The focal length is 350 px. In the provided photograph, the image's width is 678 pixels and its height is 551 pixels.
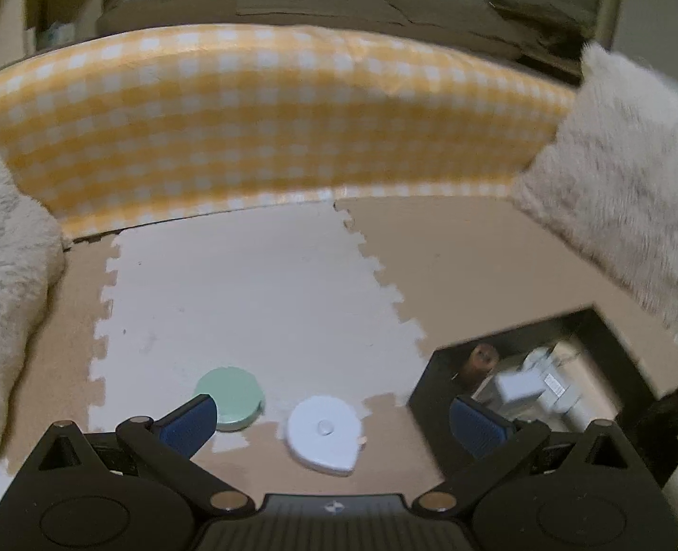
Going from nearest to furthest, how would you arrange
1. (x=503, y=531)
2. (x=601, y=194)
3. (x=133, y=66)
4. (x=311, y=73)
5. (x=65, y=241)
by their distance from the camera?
(x=503, y=531), (x=133, y=66), (x=311, y=73), (x=65, y=241), (x=601, y=194)

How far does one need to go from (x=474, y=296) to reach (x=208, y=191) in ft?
1.109

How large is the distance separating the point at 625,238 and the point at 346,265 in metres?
0.424

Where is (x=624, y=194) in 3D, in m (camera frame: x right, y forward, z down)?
(0.421, 0.388, -0.135)

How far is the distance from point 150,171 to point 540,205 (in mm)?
572

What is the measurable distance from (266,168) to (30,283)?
11.68 inches

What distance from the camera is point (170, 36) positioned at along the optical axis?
0.869 feet

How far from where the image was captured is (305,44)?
1.029ft

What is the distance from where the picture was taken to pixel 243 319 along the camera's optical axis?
306mm

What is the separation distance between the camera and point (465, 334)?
1.057 feet

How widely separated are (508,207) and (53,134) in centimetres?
65.3

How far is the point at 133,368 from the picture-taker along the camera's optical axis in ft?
0.823

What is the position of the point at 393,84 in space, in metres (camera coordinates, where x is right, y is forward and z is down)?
(0.063, 0.361, -0.221)

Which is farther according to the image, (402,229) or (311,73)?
(402,229)

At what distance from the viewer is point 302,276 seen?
35.6cm

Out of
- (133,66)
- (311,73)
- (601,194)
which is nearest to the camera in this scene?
(133,66)

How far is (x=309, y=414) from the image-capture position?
22.8 cm

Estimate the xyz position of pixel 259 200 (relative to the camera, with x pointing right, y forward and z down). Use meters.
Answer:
(-0.102, 0.444, -0.098)

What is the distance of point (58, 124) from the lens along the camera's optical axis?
0.842 ft

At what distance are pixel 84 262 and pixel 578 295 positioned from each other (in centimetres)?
62.5

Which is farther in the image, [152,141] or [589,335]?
[152,141]

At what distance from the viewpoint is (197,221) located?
41.2cm
